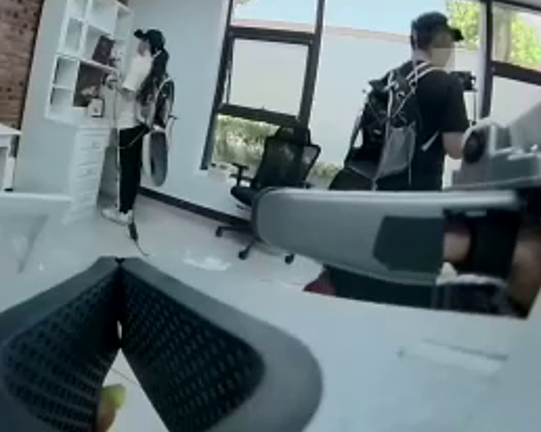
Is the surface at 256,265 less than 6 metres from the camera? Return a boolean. true
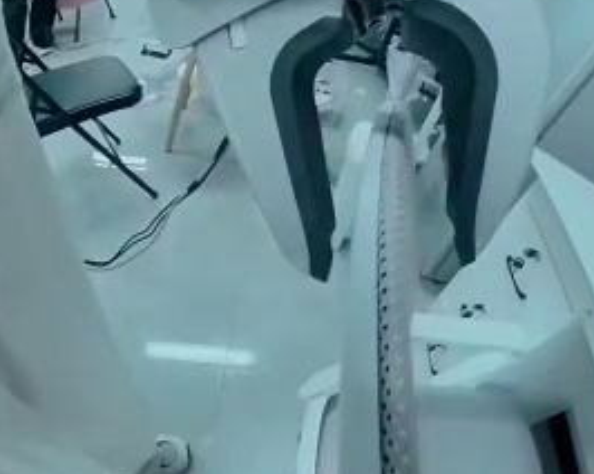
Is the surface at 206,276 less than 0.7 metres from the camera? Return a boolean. false
